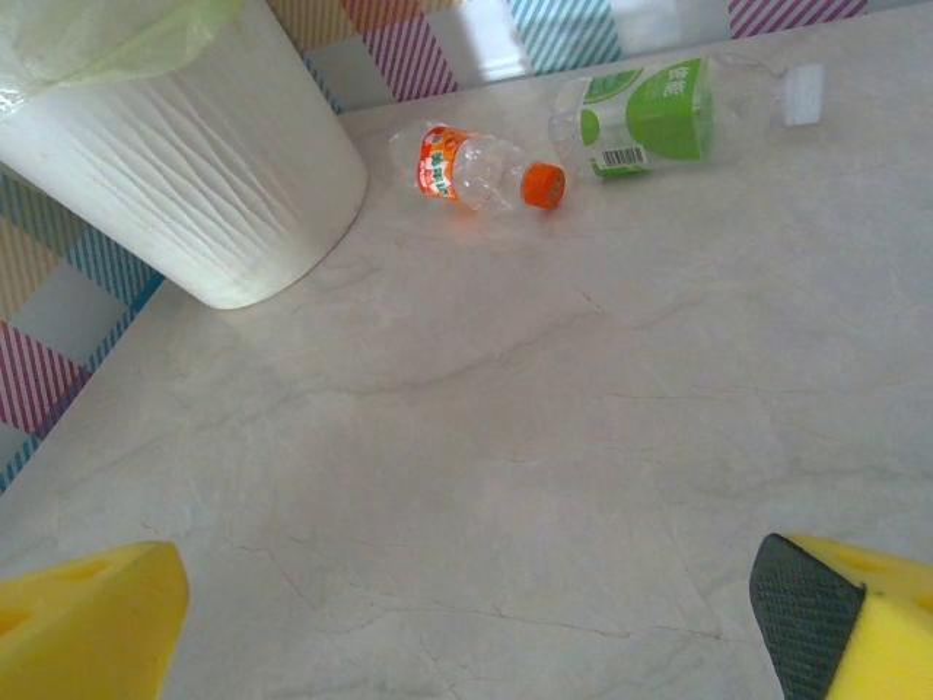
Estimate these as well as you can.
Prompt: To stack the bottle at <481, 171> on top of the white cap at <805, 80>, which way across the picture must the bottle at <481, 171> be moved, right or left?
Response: right

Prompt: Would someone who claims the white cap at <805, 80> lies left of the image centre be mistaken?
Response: yes

